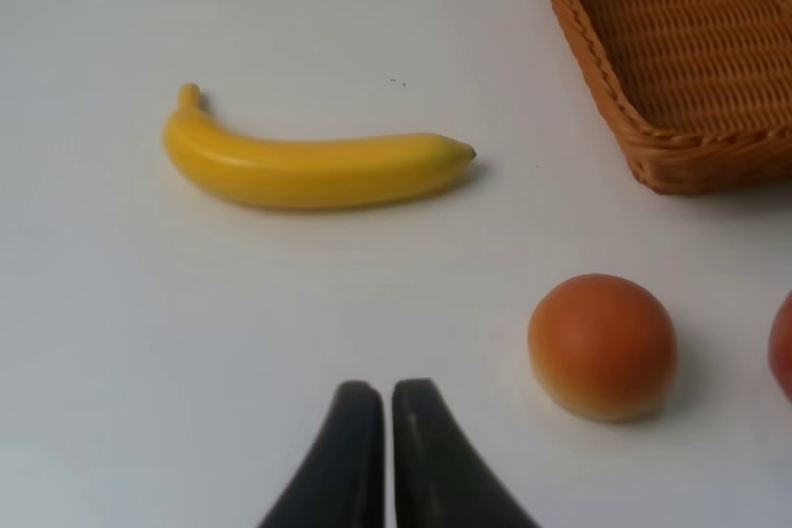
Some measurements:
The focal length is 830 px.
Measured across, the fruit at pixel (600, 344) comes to 0.065 m.
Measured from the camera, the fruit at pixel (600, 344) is 0.369 m away.
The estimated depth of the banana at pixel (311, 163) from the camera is 0.456 m.
